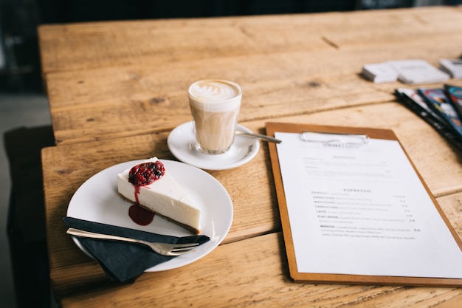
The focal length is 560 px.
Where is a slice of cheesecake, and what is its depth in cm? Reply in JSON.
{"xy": [159, 193], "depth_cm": 69.7}
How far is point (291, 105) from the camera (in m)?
0.982
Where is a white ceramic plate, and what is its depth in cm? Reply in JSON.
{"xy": [116, 208], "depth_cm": 69.8}
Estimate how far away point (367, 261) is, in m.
0.663
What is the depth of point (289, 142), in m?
0.854
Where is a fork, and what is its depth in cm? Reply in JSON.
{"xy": [151, 245], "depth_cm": 64.0}
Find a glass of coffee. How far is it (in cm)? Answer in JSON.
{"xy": [215, 114], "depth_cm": 80.1}
